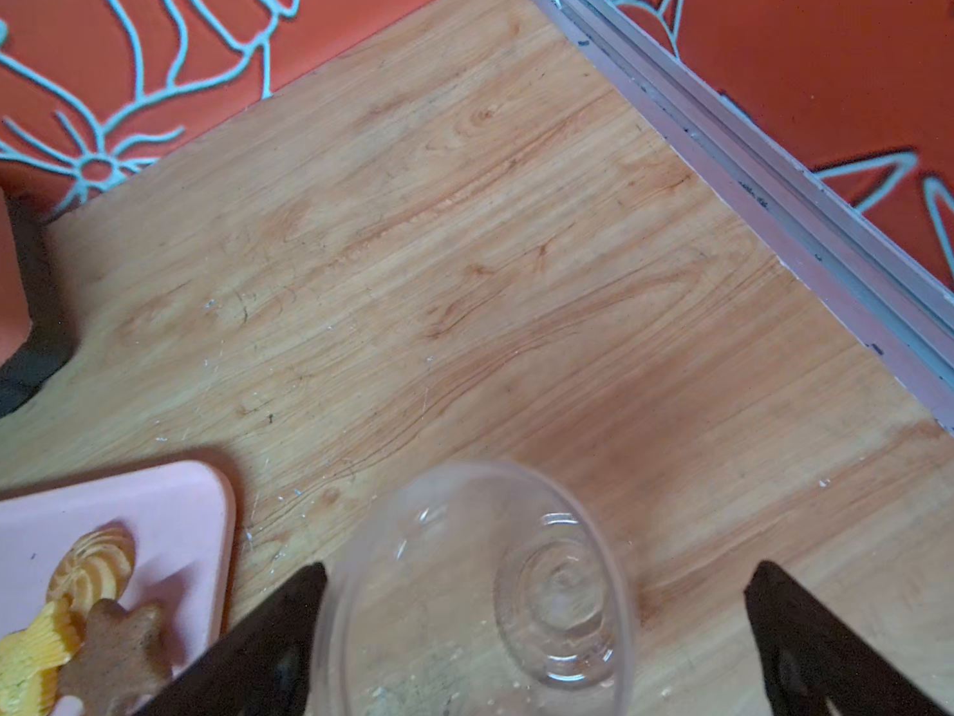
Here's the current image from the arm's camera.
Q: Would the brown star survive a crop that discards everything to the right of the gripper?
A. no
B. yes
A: B
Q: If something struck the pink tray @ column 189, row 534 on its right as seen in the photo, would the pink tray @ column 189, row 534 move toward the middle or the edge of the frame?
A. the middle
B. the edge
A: B
